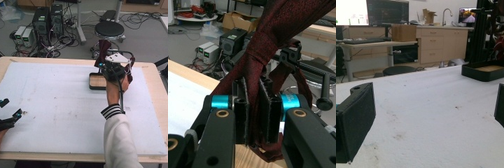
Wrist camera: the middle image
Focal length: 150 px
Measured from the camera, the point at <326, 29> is 1199 millimeters away.
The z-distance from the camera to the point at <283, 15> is 89 millimeters.
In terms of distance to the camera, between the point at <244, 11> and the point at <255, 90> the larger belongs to the point at <244, 11>.
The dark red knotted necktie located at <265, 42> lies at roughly 88 millimeters from the camera.
